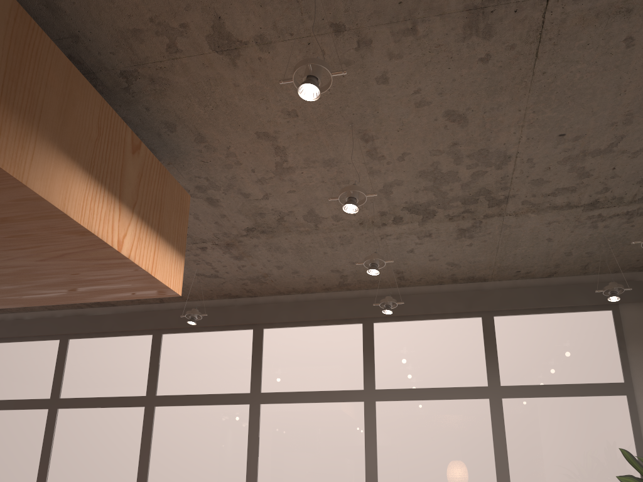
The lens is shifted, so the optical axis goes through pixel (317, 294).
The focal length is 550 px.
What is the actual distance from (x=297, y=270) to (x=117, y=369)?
2.12 m

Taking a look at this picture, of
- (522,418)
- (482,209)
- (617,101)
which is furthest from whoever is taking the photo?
(522,418)

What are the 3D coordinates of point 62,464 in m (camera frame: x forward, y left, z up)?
(5.12, 2.36, -1.57)

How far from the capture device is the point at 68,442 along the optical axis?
5.19 metres

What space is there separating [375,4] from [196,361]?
12.4 ft

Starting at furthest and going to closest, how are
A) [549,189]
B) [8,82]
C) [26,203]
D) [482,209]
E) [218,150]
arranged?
[482,209], [549,189], [218,150], [26,203], [8,82]

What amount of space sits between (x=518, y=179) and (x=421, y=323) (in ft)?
6.11

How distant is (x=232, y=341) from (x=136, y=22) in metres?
3.35

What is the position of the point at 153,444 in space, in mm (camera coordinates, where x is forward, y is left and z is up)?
(4993, 1478, -1351)

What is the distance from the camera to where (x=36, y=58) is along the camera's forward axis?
1.87 m

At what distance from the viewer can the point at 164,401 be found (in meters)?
5.10

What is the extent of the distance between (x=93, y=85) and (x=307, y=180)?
1238 millimetres

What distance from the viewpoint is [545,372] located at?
4453 mm

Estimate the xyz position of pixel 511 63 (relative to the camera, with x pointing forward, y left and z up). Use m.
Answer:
(2.32, -0.81, 0.97)

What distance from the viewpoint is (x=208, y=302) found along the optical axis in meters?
5.34

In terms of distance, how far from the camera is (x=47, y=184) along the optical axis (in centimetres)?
189

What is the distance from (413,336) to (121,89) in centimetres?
313

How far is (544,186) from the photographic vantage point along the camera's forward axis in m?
3.28

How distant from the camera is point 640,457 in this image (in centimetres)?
394

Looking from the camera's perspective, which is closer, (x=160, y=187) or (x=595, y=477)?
(x=160, y=187)

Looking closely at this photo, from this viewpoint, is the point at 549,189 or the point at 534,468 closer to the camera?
the point at 549,189

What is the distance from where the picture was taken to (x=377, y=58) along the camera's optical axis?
230 cm

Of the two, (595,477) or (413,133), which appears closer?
(413,133)
